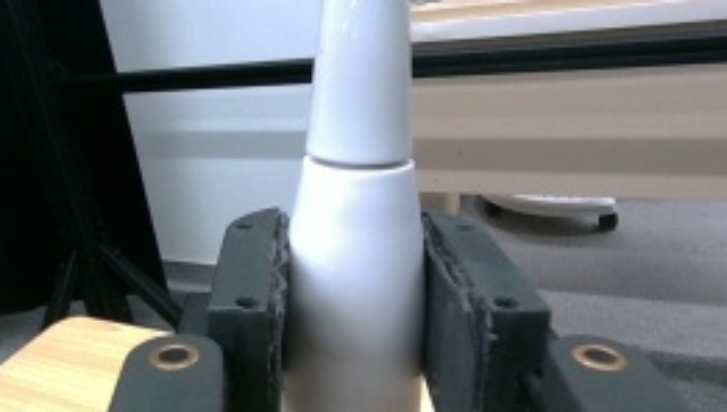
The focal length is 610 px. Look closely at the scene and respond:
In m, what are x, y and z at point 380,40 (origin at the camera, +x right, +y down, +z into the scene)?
(0.002, -0.023, 0.087)

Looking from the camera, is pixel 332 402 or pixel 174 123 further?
pixel 174 123

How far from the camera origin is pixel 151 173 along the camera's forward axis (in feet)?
5.431

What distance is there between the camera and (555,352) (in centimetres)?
7.4

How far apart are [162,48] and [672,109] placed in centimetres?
112.2

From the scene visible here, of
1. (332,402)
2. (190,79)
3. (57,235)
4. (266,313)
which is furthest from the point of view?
(57,235)

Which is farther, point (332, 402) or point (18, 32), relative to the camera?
point (18, 32)

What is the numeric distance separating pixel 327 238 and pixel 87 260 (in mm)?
1547

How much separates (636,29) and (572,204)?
758 millimetres

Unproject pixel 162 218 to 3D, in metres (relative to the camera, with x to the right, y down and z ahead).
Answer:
(-0.587, 0.037, 1.713)

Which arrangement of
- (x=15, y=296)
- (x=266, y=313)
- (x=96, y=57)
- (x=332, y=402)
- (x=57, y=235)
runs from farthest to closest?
(x=57, y=235)
(x=15, y=296)
(x=96, y=57)
(x=332, y=402)
(x=266, y=313)

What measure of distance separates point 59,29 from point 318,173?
4.680 ft

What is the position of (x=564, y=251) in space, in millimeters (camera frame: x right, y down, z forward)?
(533, 126, 1698)

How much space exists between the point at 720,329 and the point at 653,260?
292mm

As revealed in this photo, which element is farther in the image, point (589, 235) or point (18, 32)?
point (589, 235)

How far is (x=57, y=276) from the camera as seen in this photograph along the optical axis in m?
1.511

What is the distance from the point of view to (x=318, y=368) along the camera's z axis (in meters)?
0.094

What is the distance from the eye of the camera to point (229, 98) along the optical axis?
1.474 m

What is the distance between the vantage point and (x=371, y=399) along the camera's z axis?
0.315 ft

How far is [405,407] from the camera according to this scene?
0.337 ft

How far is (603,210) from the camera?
1.748 m

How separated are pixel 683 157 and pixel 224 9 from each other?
1.004 metres

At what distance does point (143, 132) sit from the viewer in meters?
1.603
